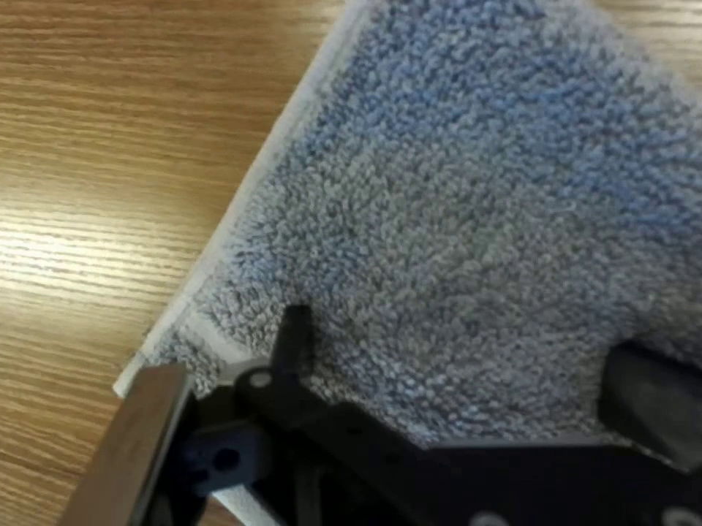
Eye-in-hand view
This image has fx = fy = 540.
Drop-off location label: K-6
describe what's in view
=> A close-up of a blue-grey terry towel with a pale edge lying on a wood-grain surface, with black gripper parts along the bottom.
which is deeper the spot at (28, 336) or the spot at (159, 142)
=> the spot at (28, 336)
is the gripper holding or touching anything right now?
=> The gripper's fingers are down at the cloth and look to be touching it, but I can't tell if it's gripped.
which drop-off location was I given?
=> The drop-off location is K-6.
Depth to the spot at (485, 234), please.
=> about 0.146 meters
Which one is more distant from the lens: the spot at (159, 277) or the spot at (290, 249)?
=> the spot at (159, 277)
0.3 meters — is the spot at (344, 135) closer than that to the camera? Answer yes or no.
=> yes
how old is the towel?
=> I can't tell the towel's age from a photo.
